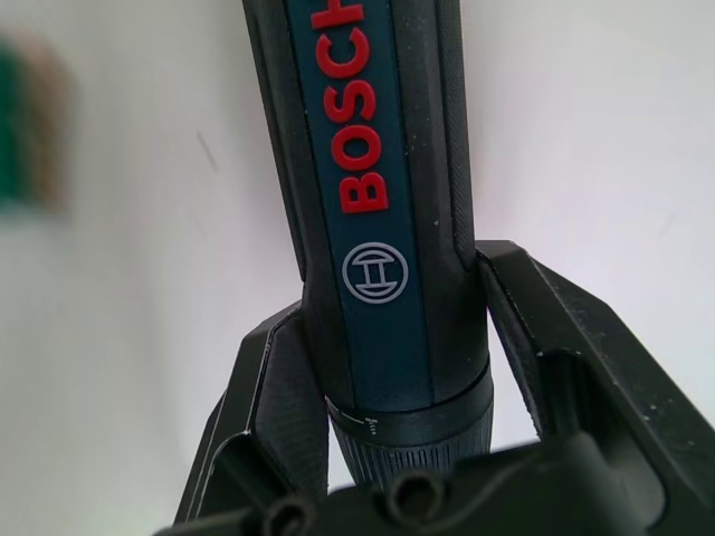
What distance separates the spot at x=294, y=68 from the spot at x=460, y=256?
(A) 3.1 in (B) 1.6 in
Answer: B
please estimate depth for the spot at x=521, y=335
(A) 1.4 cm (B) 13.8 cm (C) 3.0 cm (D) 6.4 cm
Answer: D
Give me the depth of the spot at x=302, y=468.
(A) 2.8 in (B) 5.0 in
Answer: A
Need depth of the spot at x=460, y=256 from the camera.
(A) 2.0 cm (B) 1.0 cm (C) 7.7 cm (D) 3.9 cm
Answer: C
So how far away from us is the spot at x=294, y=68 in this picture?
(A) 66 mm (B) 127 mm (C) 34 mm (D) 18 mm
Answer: A
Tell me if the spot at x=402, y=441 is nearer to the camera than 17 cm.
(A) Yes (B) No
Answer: A
